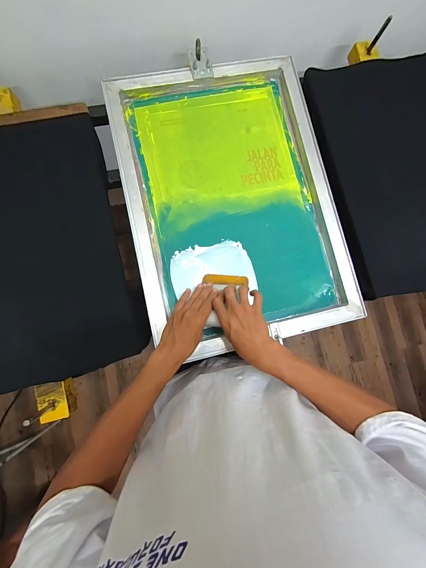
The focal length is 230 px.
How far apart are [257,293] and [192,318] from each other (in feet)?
0.416

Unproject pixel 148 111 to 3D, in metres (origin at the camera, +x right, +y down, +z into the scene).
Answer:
(-0.158, -0.420, 0.563)

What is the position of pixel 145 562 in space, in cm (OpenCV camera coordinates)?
(-4.7, 19.6, 16.2)

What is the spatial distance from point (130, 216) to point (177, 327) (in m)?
0.270

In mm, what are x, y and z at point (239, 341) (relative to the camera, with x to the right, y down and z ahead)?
(43, 96, 384)

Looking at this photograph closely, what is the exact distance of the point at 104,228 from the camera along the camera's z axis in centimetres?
64.7

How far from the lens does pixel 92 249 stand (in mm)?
621

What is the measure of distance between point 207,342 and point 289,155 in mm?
492

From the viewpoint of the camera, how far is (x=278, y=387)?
0.375 m

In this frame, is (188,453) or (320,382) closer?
(188,453)

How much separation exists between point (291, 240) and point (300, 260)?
0.053 metres

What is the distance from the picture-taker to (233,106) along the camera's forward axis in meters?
0.575

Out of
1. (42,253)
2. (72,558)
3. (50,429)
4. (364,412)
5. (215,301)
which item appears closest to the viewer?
(72,558)

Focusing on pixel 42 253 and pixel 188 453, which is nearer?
pixel 188 453

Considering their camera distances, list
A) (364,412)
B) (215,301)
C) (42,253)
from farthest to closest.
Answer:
(42,253)
(215,301)
(364,412)

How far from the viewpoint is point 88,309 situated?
605mm

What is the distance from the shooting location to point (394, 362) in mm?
1408

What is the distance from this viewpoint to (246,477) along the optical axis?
0.207 meters

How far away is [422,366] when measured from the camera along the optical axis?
1.416 m

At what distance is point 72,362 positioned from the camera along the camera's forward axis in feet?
1.786

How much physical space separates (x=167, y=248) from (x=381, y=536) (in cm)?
49.7

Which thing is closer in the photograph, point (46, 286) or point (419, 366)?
point (46, 286)

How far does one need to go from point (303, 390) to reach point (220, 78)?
71.0 cm
